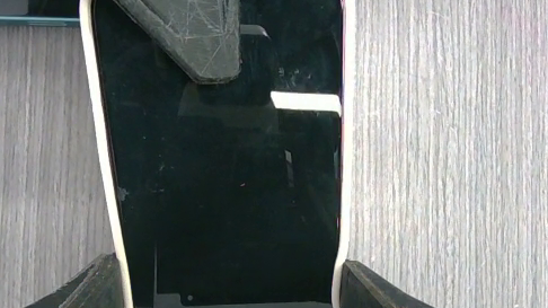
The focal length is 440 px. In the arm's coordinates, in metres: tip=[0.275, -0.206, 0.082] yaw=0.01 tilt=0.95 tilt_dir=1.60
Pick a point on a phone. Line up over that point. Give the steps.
Phone: pixel (227, 177)
Where the gripper would land: (234, 271)
Offset right in the image ≈ -0.002 m
Offset up in the image ≈ 0.029 m
Image right, in the arm's axes = (cos(yaw), sin(yaw)) = (cos(0.01), sin(0.01)) = (1.000, 0.010)
Image up, in the arm's axes = (-sin(yaw), cos(yaw)) = (-0.010, 1.000)
Move = offset right × image right + offset up × image up = -0.002 × (1.000, 0.010) + 0.029 × (-0.010, 1.000) = (-0.002, 0.029) m
New position = tip + move = (0.275, -0.206) + (-0.002, 0.029) = (0.273, -0.177) m
Distance to move = √((-0.002)² + 0.029²) = 0.029 m
Lined up before moving (within 0.02 m)? 0.029 ≥ 0.02, so no
